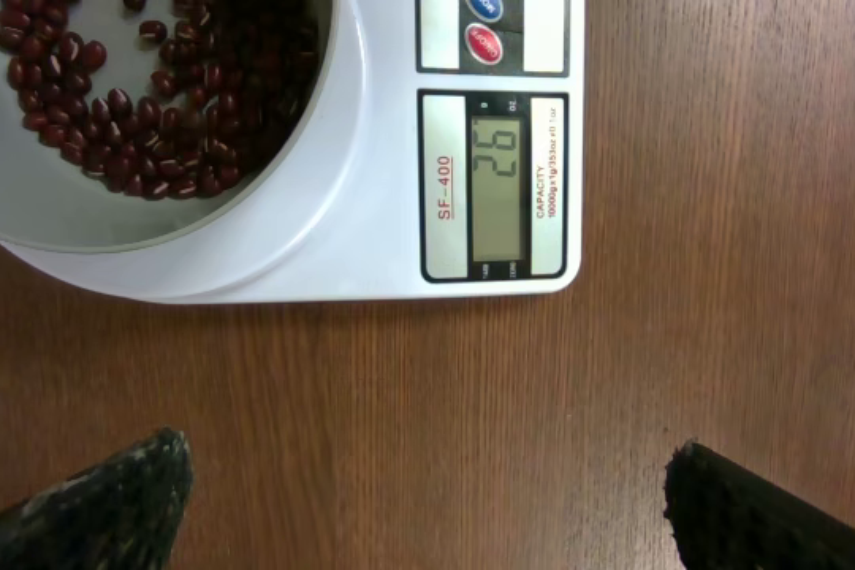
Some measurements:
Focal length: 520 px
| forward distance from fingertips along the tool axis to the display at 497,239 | 0.109 meters. |
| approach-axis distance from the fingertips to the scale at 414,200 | 0.109 meters. |
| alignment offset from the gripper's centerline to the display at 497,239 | 0.023 meters to the right; 0.003 meters up. |
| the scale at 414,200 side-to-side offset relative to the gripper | 0.008 meters to the left. |
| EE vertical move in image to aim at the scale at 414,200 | Up. |
